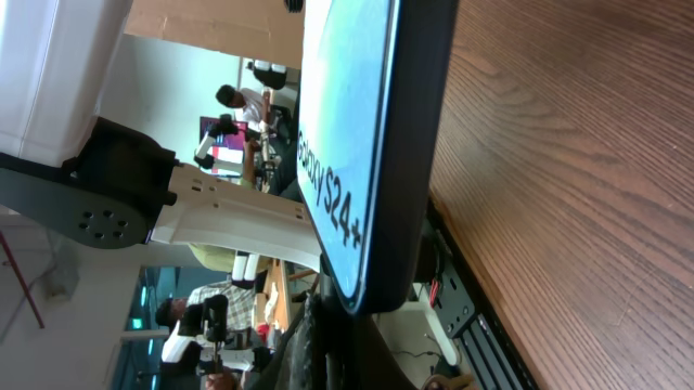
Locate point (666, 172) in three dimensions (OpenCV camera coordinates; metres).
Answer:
(0.233, -0.015, 0.252)

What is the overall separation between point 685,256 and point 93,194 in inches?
16.64

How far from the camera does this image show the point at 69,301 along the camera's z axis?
13.822 ft

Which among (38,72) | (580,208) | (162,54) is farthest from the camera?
(162,54)

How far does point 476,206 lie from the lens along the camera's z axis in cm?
44.0

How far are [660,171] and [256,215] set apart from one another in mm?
330

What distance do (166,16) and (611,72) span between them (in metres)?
0.78

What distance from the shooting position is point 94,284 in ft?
14.74

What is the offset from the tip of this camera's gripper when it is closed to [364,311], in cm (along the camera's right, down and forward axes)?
(0.3, -1.7, -4.0)

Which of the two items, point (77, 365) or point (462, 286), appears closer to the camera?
point (462, 286)

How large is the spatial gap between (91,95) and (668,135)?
41.6 cm

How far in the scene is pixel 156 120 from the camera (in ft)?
13.56

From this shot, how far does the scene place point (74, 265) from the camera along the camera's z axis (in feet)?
14.76

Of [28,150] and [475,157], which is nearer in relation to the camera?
[28,150]

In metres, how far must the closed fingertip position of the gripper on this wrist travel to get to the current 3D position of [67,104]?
0.25

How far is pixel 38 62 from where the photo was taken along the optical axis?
0.22m

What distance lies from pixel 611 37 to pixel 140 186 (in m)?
0.42

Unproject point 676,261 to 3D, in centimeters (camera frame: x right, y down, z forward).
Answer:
(23.1, 4.7, 24.2)

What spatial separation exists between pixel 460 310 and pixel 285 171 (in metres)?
1.83

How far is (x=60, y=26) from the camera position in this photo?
218 millimetres

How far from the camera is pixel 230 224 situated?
1.082 feet

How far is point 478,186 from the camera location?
439 mm

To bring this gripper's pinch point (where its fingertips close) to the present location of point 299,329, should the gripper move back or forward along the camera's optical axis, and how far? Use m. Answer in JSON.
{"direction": "back", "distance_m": 0.017}

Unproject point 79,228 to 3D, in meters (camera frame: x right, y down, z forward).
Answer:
(-0.211, 0.028, 0.278)

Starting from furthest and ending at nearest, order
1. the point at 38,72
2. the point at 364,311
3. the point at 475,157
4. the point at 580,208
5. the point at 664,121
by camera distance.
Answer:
the point at 475,157, the point at 580,208, the point at 664,121, the point at 38,72, the point at 364,311

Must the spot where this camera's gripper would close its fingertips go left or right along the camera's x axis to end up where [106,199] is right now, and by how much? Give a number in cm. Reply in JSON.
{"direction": "left", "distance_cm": 18.1}
